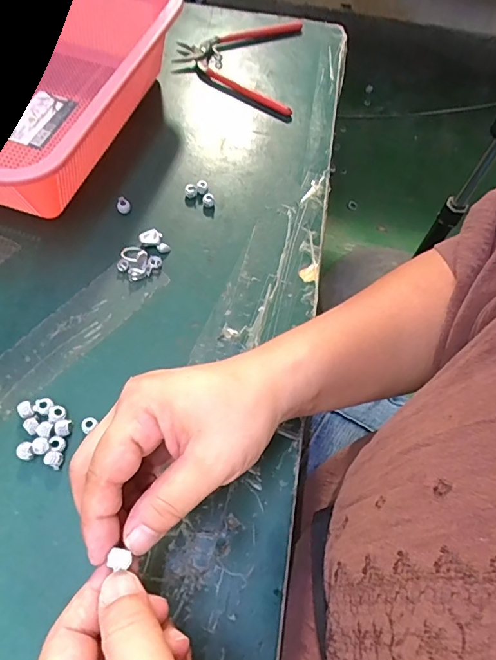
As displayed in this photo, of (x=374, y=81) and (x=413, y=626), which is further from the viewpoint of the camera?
(x=374, y=81)

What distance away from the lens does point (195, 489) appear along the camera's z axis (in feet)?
0.67

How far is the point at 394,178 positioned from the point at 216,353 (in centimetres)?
125.8

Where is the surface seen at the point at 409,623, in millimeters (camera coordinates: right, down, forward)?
(58, 106, 162)

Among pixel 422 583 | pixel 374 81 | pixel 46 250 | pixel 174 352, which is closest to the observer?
pixel 422 583

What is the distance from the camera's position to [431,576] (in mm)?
162

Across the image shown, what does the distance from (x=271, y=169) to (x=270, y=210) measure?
4.5 centimetres

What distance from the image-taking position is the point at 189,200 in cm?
38.1

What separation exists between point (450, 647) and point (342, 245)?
1210 millimetres

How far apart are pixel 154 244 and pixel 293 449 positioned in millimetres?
189

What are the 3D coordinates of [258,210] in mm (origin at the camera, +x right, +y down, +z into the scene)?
(9, -102, 383)

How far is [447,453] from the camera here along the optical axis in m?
0.18

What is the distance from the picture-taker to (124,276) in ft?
1.13

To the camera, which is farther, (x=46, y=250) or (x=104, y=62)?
(x=104, y=62)

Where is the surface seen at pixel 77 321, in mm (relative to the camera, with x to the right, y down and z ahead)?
(-123, -6, 325)

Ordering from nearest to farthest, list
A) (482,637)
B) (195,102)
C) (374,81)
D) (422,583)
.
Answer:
1. (482,637)
2. (422,583)
3. (195,102)
4. (374,81)

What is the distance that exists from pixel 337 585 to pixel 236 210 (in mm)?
284

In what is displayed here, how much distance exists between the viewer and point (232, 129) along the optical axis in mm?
426

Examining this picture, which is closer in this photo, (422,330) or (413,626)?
(413,626)

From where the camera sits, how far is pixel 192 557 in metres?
0.26

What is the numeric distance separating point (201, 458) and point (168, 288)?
0.564 ft

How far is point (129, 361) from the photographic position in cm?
31.4

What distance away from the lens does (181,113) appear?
1.414ft
